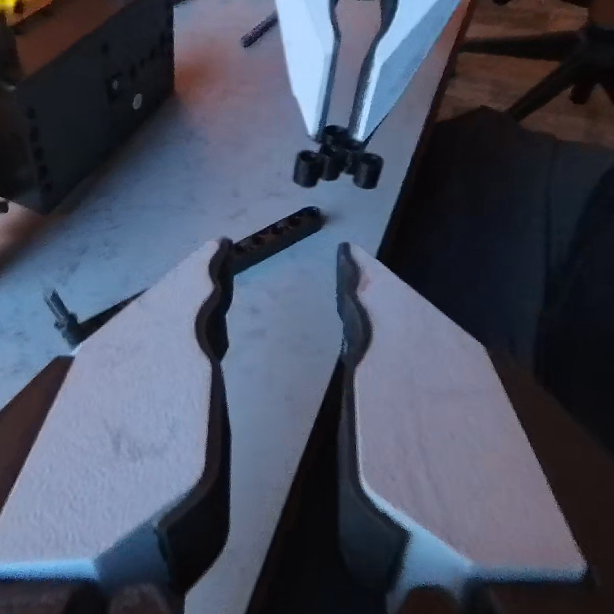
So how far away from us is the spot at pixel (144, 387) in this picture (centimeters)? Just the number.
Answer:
8.7
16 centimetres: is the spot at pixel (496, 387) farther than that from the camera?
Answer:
No.
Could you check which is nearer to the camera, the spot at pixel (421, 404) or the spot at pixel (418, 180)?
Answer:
spot at pixel (421, 404)
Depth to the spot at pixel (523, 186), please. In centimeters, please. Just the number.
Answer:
35.7
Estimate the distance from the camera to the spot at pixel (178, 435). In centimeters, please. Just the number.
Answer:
7.9
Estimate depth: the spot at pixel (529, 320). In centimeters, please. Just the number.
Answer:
29.9
